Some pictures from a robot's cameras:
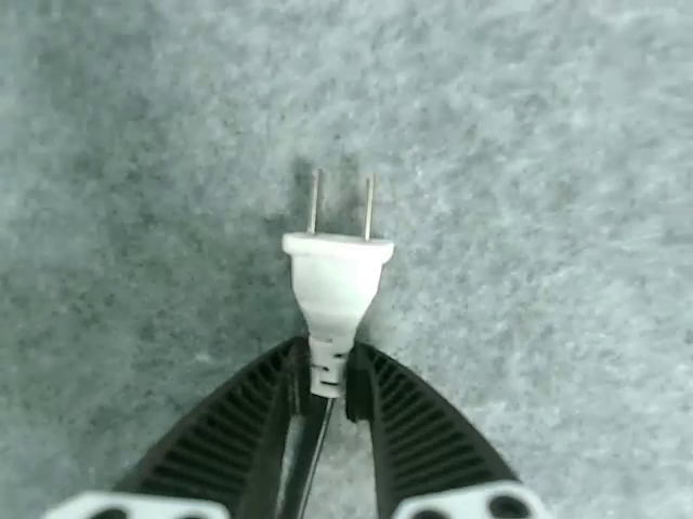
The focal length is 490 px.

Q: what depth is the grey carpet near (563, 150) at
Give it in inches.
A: 5.1 inches
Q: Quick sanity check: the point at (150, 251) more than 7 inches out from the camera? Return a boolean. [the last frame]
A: false
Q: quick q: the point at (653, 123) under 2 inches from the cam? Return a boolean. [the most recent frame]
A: false
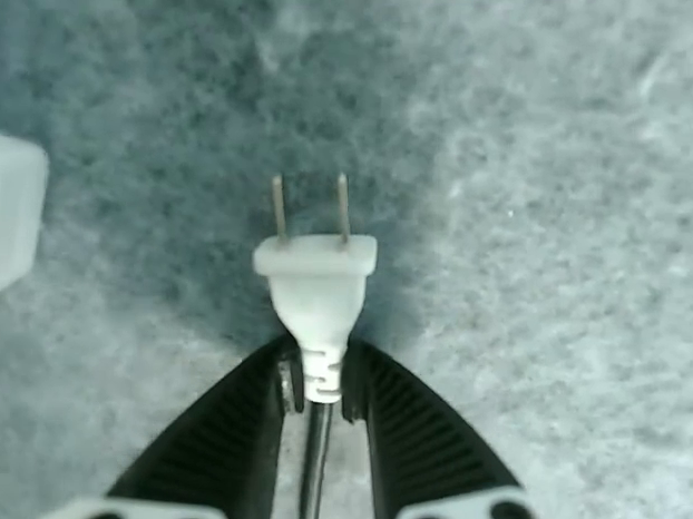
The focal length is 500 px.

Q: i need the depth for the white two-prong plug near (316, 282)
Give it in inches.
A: 4.0 inches
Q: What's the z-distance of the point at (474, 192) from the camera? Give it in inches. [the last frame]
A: 4.0 inches
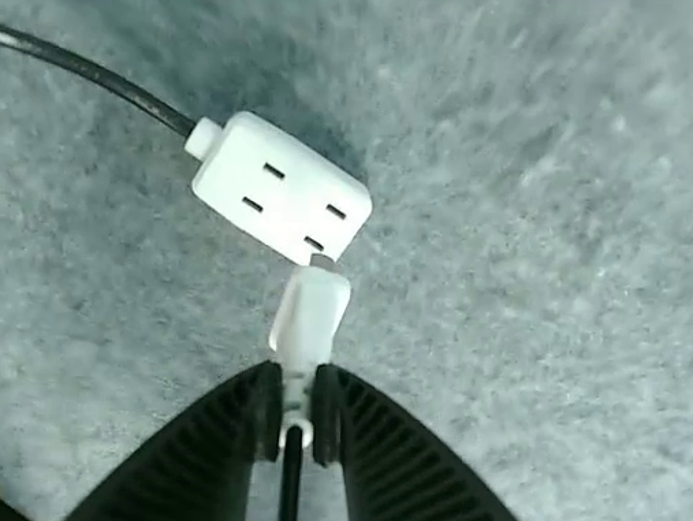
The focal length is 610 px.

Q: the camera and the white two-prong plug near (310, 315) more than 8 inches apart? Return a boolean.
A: false
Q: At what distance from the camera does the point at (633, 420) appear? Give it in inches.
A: 9.0 inches
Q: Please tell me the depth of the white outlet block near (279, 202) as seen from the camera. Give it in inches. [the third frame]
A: 7.3 inches
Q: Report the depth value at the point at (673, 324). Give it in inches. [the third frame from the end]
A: 5.2 inches
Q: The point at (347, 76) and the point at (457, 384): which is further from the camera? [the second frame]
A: the point at (457, 384)
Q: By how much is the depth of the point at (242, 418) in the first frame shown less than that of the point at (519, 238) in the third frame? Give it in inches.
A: 4.4 inches
